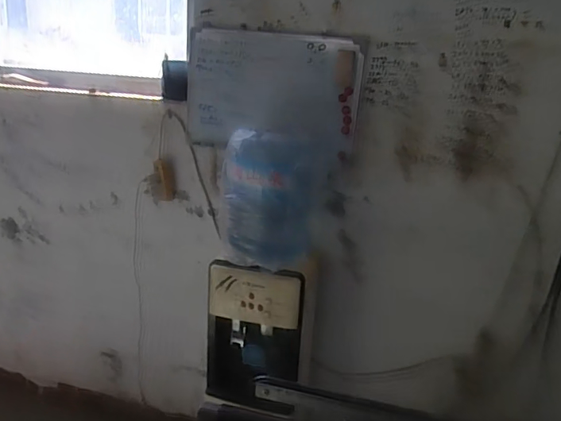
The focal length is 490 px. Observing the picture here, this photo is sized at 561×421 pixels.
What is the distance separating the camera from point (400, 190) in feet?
5.38

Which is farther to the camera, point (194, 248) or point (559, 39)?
point (194, 248)

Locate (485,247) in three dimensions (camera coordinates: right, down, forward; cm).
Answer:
(66.9, 12.0, 159.7)

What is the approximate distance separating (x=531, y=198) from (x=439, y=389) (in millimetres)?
721

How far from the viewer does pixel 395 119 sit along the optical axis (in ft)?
5.27

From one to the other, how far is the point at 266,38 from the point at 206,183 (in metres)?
0.57

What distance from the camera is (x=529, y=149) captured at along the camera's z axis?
1.52 meters

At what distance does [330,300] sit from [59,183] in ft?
3.96

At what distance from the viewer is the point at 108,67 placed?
6.775ft

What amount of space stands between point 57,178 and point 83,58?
524mm

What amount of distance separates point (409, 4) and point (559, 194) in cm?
74.8

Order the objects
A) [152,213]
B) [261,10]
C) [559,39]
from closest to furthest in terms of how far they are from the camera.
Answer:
[559,39], [261,10], [152,213]

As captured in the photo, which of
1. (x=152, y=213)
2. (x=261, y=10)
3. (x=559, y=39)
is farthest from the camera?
(x=152, y=213)

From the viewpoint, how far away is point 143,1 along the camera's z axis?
196.2cm

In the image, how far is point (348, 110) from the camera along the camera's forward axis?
1621 millimetres

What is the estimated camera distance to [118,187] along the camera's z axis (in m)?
1.98

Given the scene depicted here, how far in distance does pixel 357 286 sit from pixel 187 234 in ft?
2.21

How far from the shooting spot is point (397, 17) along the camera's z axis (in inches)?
60.96

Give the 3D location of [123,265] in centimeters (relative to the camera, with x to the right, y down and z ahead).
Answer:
(-65.6, 23.1, 205.2)

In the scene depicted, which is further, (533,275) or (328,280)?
(328,280)

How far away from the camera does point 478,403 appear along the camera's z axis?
1.66 metres

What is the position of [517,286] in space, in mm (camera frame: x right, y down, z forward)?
(774, 248, 1602)

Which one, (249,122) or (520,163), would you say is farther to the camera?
(249,122)
